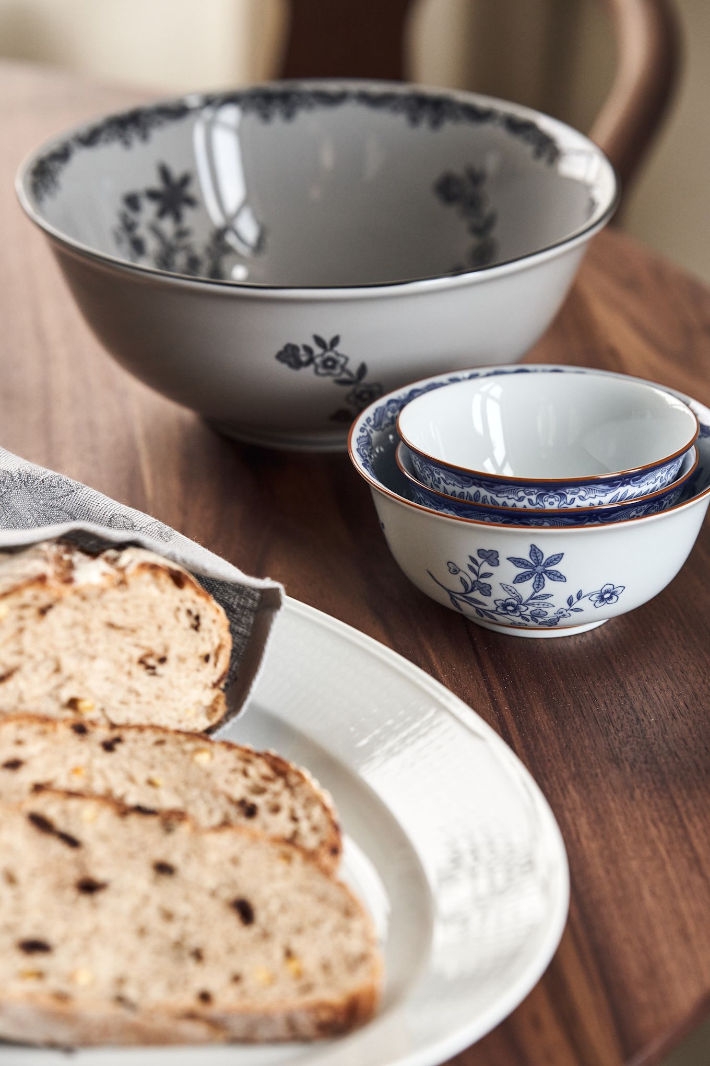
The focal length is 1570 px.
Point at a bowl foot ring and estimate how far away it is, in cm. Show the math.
Pixel: (539, 631)
Edge pixels: (469, 620), (608, 621)
Size in the image = sqrt((608 - 469)**2 + (621 - 620)**2) = 139 px
Actual size ~ 4.9 cm
Distance = focal length * actual size / size in the image = 1570 * 4.9 / 139 = 55.3 cm
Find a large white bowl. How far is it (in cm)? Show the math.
Pixel: (315, 240)
Edge pixels: (60, 257), (605, 223)
Size in the image = sqrt((605 - 60)**2 + (257 - 223)**2) = 546 px
Actual size ~ 25.4 cm
Distance = focal length * actual size / size in the image = 1570 * 25.4 / 546 = 73.0 cm
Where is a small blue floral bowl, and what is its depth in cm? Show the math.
Pixel: (548, 439)
Edge pixels: (403, 441), (695, 437)
Size in the image = sqrt((695 - 403)**2 + (441 - 437)**2) = 292 px
Actual size ~ 11.0 cm
Distance = focal length * actual size / size in the image = 1570 * 11.0 / 292 = 59.1 cm
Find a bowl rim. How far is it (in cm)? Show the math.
Pixel: (330, 291)
Edge pixels: (15, 189), (619, 193)
Size in the image = sqrt((619 - 15)**2 + (193 - 189)**2) = 604 px
Actual size ~ 23.8 cm
Distance = focal length * actual size / size in the image = 1570 * 23.8 / 604 = 61.9 cm
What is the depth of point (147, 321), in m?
0.604
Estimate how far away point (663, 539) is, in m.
0.526
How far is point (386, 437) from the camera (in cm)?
58.4
